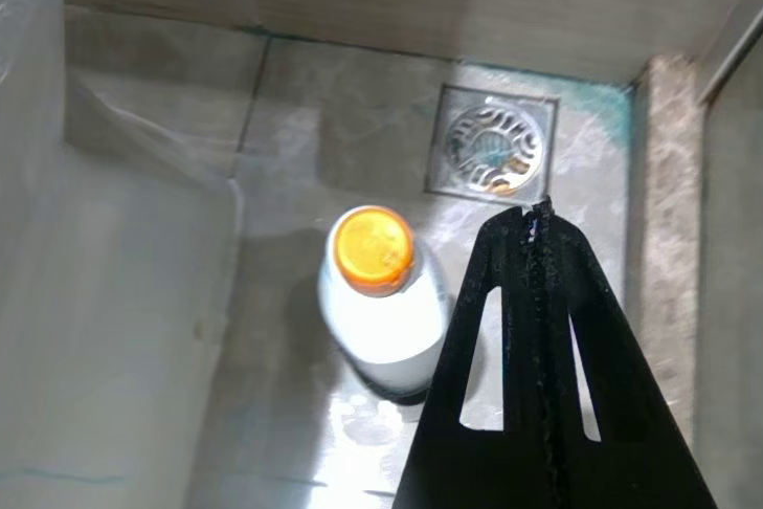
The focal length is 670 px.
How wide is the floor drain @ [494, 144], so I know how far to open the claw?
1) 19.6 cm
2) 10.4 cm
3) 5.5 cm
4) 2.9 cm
2
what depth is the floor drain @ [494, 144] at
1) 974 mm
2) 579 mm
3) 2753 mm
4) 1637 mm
2
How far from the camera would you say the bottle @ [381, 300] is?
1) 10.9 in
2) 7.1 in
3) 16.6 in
1
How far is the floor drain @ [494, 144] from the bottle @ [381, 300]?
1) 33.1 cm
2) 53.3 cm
1
